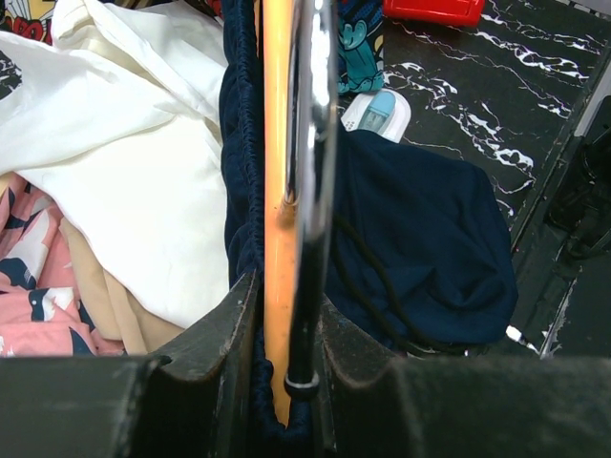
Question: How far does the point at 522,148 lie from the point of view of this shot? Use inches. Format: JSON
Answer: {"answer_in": 19.2}

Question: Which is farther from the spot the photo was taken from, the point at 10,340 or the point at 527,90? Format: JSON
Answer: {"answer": "point at 527,90"}

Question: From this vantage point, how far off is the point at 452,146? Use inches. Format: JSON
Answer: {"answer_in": 19.2}

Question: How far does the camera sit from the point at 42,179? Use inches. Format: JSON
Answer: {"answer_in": 14.9}

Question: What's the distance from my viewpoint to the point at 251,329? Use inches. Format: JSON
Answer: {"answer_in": 4.0}

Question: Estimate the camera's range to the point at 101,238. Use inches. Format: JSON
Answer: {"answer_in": 14.2}

